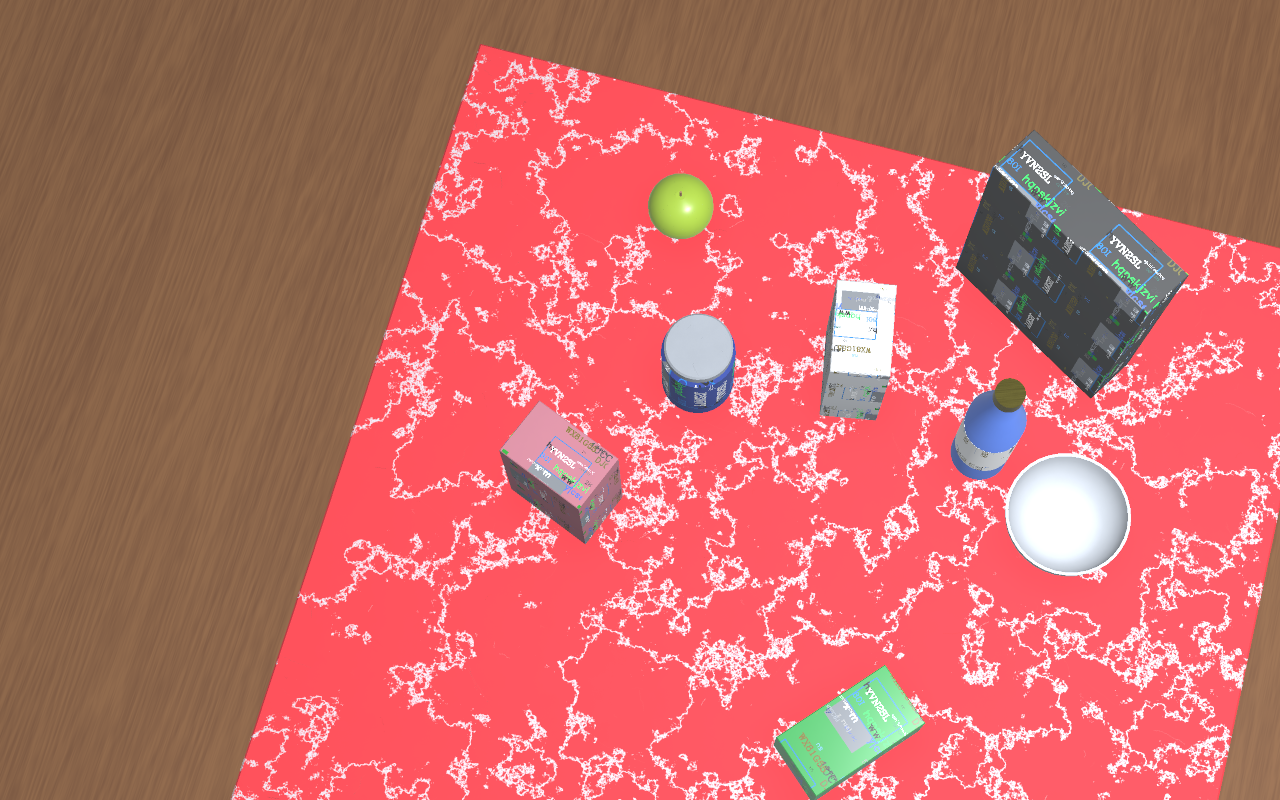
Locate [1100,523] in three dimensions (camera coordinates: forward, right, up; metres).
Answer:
(2.279, 0.484, -0.130)

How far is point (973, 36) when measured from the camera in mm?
3460

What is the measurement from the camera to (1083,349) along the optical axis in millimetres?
2241

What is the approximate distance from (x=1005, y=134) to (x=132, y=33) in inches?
55.27

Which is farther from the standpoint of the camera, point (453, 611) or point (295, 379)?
point (295, 379)

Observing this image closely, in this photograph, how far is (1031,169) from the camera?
208.6 cm

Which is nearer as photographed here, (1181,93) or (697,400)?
(697,400)

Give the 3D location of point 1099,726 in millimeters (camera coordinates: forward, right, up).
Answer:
(2234, 473, -336)

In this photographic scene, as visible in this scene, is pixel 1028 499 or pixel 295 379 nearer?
pixel 1028 499

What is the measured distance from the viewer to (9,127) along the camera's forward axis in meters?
3.447

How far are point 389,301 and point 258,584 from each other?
18.89 inches

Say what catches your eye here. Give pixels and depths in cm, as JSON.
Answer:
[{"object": "bowl", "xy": [1067, 514], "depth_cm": 229.1}]

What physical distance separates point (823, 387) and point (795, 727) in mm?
362

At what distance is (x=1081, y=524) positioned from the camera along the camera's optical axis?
2288mm

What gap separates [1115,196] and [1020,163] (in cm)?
135.0

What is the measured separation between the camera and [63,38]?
3.487 metres

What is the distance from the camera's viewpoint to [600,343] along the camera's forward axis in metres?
2.356

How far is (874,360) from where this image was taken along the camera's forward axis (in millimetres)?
2171
